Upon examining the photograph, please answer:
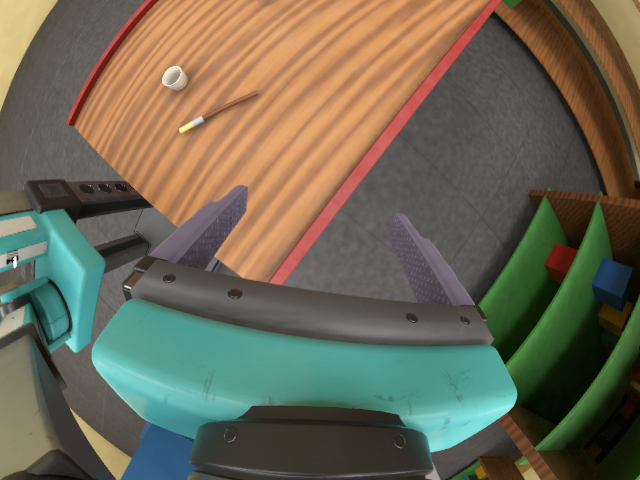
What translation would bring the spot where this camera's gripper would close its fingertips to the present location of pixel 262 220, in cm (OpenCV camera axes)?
(-13.9, -2.2, 36.6)

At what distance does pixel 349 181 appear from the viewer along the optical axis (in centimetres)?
53.2

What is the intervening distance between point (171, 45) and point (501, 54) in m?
2.32

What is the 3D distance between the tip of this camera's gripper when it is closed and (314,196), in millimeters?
368

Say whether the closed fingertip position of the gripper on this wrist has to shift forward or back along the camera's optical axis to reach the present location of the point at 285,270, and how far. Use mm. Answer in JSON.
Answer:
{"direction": "forward", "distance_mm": 361}

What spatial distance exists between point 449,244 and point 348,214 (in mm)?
736

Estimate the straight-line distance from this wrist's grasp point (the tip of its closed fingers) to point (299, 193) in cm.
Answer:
37.0

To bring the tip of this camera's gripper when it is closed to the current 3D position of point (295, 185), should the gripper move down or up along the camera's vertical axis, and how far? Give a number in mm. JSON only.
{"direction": "up", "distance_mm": 103}

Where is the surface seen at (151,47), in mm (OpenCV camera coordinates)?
(-522, -597, 451)

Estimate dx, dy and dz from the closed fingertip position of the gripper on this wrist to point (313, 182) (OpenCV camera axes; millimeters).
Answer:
(-16, -110, 353)

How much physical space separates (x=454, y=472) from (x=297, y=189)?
5.08m

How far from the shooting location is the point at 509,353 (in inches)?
59.10

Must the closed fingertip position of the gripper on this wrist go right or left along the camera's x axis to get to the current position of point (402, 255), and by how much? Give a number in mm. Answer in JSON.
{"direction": "right", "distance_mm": 62}

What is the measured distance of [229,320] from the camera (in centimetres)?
6.2

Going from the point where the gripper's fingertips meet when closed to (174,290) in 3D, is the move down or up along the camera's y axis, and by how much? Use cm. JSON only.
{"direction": "down", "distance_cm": 4.0}

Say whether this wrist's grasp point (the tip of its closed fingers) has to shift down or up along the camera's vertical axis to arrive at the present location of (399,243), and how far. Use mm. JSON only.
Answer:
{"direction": "down", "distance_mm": 27}

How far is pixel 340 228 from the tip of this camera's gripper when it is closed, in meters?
1.24

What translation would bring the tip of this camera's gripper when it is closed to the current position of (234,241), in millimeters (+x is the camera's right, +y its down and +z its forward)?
(-213, 28, 373)

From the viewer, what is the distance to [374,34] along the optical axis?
1.580 feet

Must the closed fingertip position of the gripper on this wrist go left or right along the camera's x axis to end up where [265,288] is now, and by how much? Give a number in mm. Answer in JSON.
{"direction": "left", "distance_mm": 18}
